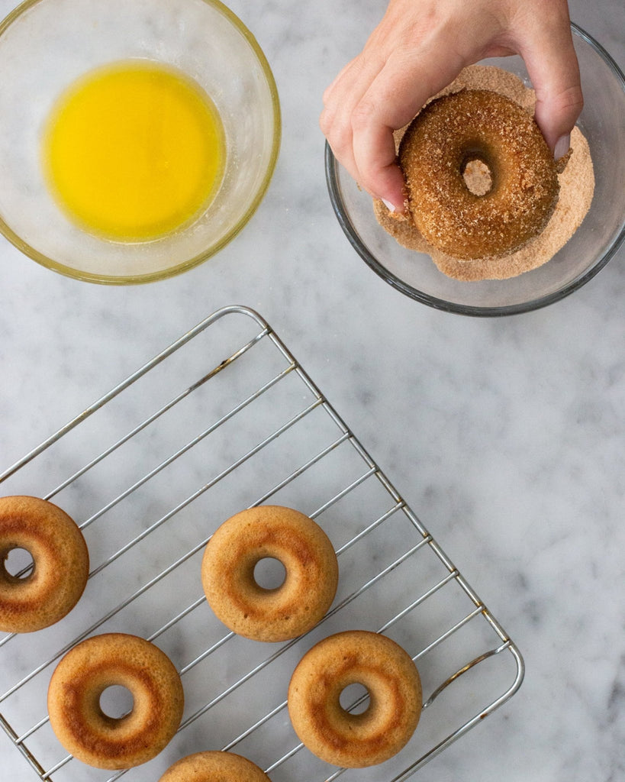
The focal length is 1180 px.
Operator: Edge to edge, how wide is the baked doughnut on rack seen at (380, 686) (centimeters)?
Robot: Maybe 7.6 centimeters.
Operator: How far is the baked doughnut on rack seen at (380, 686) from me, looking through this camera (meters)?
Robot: Close to 0.658 meters.
